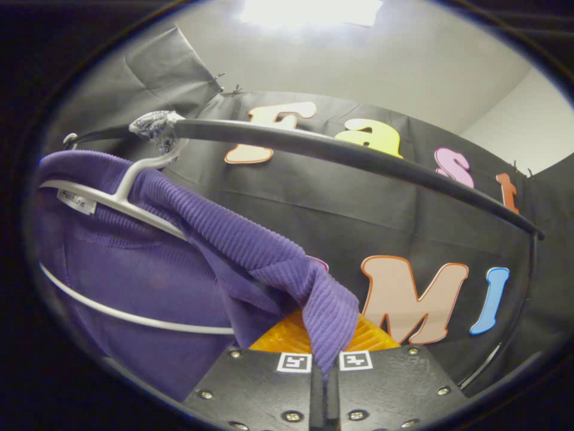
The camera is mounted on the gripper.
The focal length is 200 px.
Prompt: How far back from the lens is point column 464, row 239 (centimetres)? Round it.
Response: Roughly 39cm.

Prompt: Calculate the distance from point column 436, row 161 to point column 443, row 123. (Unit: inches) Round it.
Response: Roughly 49in.

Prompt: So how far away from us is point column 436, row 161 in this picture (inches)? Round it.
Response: Roughly 20in.

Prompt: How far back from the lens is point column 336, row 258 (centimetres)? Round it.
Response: Roughly 43cm.

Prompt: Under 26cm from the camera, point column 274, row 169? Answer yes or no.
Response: No.

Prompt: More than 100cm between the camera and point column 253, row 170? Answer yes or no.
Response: No.

